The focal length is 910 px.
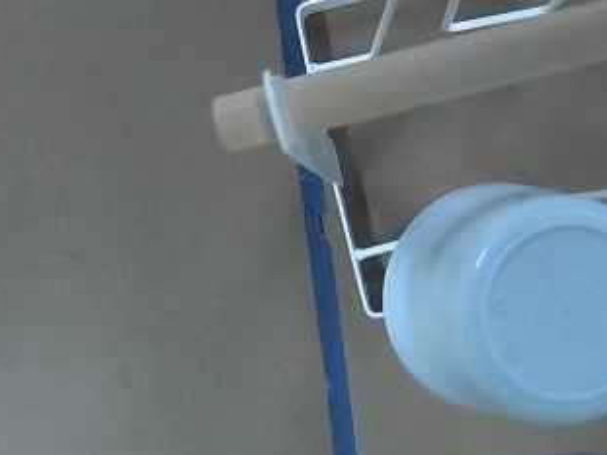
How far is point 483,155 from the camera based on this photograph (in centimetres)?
37.5

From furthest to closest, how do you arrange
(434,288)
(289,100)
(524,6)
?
(524,6) → (434,288) → (289,100)

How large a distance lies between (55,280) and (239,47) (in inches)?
5.03

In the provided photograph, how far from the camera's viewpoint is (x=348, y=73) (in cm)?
20.6

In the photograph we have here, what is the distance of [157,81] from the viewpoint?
39.7cm

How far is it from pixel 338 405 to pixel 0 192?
17.4 centimetres

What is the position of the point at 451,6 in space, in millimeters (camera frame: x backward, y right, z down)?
(-377, 61, -90)

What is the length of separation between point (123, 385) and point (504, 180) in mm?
185

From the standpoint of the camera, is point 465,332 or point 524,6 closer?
point 465,332

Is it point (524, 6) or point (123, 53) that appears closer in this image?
point (524, 6)

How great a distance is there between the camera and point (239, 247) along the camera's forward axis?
391 millimetres

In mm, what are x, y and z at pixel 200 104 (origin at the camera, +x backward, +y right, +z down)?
(-394, -44, -52)

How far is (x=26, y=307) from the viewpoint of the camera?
1.325 ft

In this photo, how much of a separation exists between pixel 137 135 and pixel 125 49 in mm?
36

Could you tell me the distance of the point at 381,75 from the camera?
0.669 ft

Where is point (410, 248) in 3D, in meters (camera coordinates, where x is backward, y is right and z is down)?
(-0.274, 0.033, 0.006)

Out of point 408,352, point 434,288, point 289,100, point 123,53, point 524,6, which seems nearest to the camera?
point 289,100

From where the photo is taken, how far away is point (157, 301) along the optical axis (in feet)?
1.297

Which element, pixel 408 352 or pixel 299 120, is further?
pixel 408 352

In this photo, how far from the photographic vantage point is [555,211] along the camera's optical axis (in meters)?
0.218

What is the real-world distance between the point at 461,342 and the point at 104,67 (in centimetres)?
24.1

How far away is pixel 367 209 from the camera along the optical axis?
1.250ft

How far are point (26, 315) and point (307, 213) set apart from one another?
132 mm
